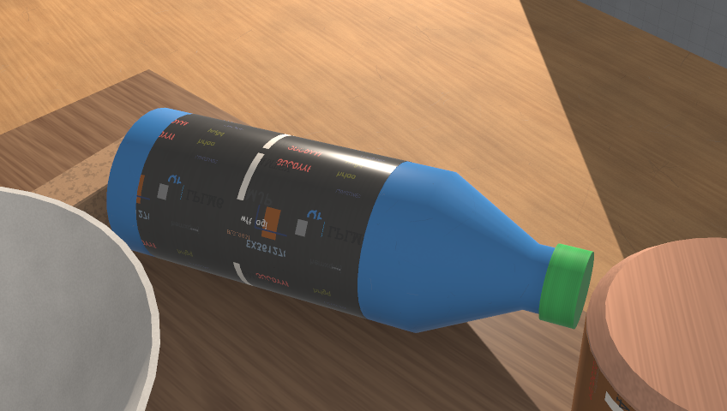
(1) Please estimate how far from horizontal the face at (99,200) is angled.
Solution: 90 degrees.
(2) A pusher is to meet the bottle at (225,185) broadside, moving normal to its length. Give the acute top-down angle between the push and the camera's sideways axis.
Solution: 64 degrees.
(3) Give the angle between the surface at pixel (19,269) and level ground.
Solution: 53 degrees.
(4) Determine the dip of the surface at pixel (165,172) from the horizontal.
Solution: 42 degrees.
